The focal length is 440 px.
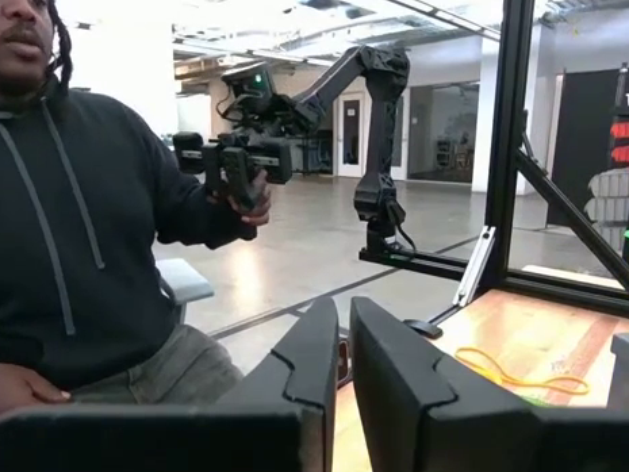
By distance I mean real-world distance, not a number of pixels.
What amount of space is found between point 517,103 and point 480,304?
319mm

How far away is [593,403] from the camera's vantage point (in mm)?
437

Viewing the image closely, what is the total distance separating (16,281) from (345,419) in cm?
41.5

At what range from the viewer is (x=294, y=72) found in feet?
16.239

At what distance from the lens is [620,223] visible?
2.286m

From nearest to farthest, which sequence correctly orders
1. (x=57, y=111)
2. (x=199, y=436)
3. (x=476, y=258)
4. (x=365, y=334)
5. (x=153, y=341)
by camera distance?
(x=199, y=436), (x=365, y=334), (x=57, y=111), (x=153, y=341), (x=476, y=258)

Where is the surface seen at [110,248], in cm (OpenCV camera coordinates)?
(-27.7, 1.7, 57.9)

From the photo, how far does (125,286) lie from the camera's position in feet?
1.968

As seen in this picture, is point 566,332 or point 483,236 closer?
point 566,332

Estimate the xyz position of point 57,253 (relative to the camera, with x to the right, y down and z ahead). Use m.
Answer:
(-0.321, 0.022, 0.530)

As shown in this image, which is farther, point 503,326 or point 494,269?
point 494,269

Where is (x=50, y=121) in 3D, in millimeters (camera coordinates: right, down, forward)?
(-333, -145, 536)

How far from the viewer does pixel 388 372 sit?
0.070 meters

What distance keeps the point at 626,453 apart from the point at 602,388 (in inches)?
20.90

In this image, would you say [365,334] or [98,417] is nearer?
[98,417]

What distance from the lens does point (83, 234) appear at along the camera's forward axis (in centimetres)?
55.2

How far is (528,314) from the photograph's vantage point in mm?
660

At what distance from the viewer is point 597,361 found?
20.46 inches

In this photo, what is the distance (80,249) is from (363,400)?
1.828 ft

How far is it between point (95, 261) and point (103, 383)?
0.562ft

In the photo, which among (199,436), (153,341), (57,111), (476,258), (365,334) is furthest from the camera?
(476,258)

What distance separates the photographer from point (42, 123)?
53.4cm

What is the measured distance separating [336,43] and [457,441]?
5353mm
